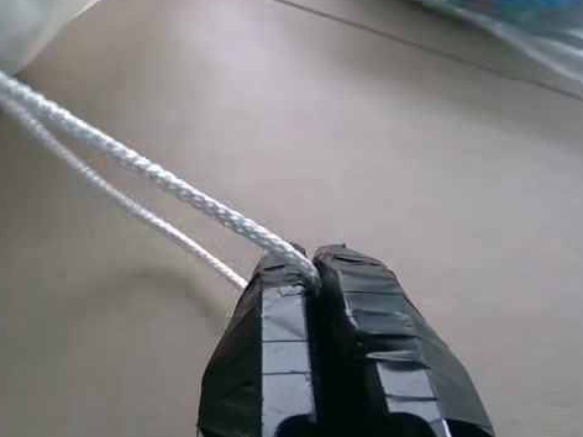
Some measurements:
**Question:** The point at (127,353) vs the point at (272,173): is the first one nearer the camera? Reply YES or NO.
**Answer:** YES

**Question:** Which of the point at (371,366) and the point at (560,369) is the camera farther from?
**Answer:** My answer is the point at (560,369).

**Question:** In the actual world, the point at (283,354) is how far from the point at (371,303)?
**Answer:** About 0.016m.

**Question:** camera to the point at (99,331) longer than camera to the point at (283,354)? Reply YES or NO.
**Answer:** YES

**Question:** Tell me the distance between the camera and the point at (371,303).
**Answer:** The point at (371,303) sits about 0.071m away.

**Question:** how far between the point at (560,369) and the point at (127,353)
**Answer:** About 0.114m apart.

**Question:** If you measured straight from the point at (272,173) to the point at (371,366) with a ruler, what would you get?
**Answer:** My estimate is 0.103m.

